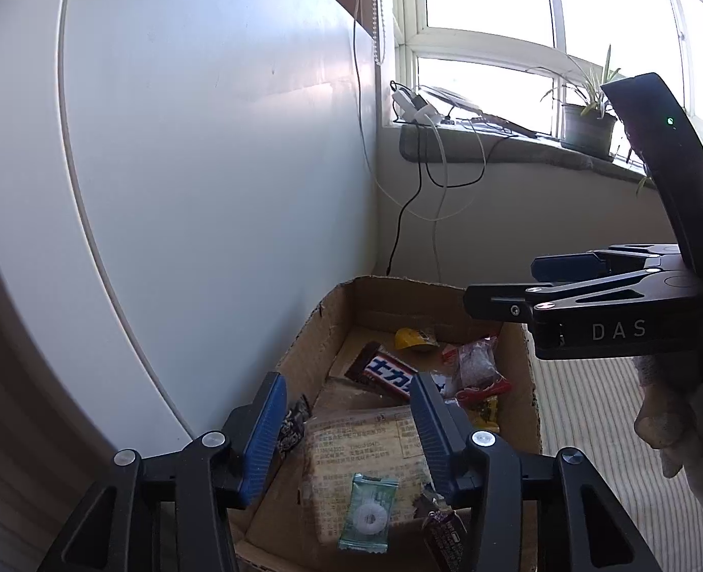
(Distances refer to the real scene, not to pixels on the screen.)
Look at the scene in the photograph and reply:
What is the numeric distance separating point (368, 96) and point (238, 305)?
0.484 m

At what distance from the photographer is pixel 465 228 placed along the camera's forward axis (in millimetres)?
630

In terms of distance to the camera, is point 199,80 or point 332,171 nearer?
point 199,80

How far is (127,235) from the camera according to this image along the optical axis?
0.337 ft

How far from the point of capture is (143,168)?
10.5 centimetres

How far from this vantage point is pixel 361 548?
4.66 inches

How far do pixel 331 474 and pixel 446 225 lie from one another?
1.887 feet

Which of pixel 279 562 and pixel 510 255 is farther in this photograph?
pixel 510 255

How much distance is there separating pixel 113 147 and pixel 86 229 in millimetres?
34

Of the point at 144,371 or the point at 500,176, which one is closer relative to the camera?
the point at 144,371

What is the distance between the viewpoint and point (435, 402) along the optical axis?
0.297 feet

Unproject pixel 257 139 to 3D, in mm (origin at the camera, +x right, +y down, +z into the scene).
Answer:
(-64, -101, 192)

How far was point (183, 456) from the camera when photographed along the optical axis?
0.063m

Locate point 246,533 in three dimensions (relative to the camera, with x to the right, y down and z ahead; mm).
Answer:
(-67, 158, 146)

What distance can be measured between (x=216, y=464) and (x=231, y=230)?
0.145 meters

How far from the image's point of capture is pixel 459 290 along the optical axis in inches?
11.21

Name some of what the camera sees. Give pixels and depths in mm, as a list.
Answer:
- cardboard box (527, 408): 174 mm
- small black patterned packet (293, 426): 207 mm

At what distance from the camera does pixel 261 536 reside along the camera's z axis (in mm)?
145
